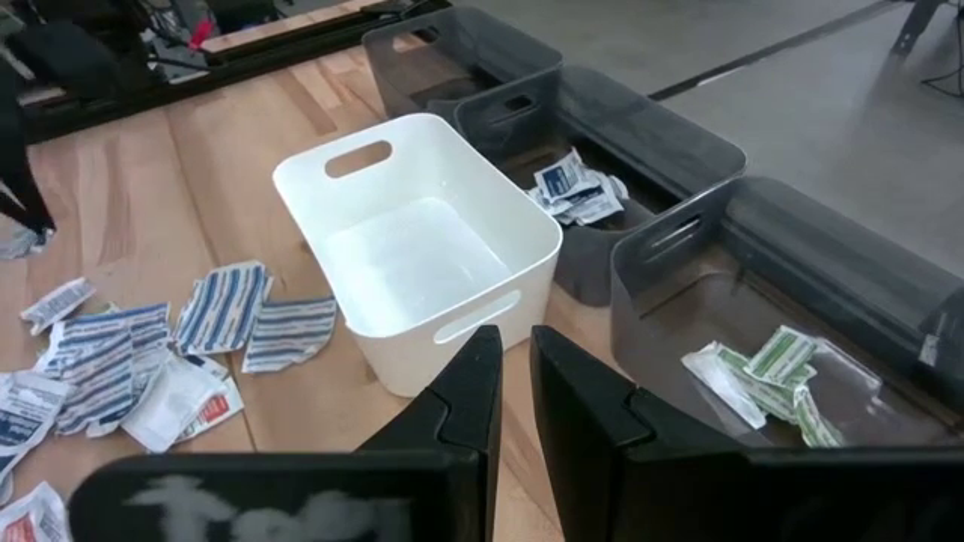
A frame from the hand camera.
The blue-striped packet at column 295, row 322 is approximately 5.7 cm in width.
The camera sees the blue-striped packet at column 295, row 322 at a depth of 35.9 cm.
